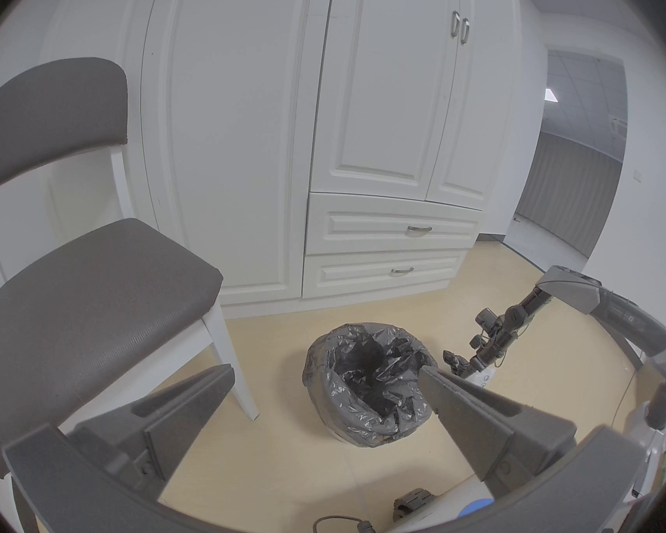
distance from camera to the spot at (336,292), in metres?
Around 0.736 m.
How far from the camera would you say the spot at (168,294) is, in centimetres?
Around 15.7 cm.
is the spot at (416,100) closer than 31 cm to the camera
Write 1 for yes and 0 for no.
0
